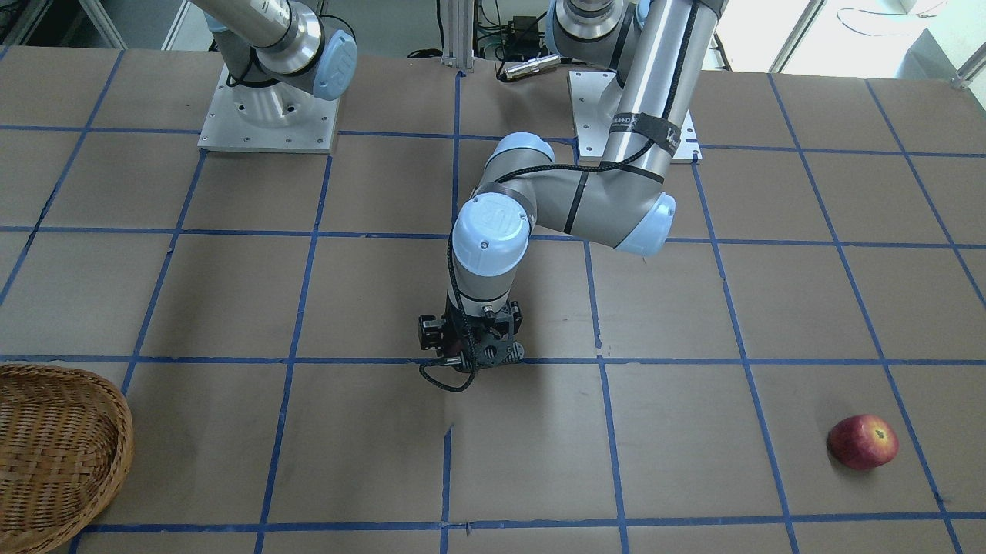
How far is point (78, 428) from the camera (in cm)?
75.8
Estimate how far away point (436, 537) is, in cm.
72.5
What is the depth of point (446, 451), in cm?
78.1
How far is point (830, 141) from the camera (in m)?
1.143
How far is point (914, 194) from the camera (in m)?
1.079
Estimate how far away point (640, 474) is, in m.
0.778
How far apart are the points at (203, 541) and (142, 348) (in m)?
0.317
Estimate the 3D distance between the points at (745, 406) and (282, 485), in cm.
69.8
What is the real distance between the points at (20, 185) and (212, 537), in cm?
76.8
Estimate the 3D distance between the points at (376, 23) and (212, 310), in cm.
183.5
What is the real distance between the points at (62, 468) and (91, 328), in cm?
22.4
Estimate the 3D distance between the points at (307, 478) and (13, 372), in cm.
42.9
